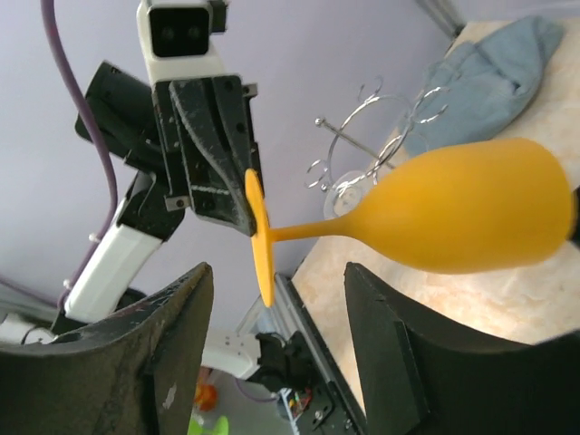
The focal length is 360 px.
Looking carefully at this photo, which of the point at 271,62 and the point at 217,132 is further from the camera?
the point at 271,62

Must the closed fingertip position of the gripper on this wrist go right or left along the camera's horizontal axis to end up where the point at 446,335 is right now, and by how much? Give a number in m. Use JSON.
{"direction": "right", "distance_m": 0.037}

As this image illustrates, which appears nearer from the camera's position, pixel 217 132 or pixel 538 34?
pixel 217 132

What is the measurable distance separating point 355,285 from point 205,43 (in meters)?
0.218

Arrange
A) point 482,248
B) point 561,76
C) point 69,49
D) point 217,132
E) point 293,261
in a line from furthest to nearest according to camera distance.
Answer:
point 293,261, point 69,49, point 561,76, point 217,132, point 482,248

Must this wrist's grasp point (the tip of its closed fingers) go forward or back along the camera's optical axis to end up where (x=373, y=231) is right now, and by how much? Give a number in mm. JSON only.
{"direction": "forward", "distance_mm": 43}

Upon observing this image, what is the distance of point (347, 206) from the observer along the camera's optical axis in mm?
410

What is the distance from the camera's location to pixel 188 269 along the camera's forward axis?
0.880m

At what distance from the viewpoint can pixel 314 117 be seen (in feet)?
2.631

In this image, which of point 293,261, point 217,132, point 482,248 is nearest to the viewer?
point 482,248

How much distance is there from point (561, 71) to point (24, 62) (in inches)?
34.45

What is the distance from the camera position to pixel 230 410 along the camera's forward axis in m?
0.884

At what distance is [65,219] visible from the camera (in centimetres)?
73.5

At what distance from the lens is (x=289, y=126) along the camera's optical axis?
31.26 inches

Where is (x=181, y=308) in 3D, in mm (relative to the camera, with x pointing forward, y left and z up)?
(103, 31, -26)

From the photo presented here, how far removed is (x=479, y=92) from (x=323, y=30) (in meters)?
0.335

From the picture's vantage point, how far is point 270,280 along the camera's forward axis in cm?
18.2

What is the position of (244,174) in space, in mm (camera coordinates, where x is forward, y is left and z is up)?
(226, 29, 29)

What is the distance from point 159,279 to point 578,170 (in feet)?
2.737

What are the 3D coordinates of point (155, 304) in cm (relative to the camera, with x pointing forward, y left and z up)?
(9.6, 3.7, -2.3)

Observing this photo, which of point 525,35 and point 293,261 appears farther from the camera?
point 293,261

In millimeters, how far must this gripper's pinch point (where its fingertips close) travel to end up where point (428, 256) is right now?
86

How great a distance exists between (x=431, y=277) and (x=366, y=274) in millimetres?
502

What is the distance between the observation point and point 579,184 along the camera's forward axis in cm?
45.5

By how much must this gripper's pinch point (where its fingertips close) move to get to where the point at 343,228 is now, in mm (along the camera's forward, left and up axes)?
(46, -33, 16)

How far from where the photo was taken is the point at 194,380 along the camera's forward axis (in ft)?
0.390

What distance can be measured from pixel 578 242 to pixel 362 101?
1.749ft
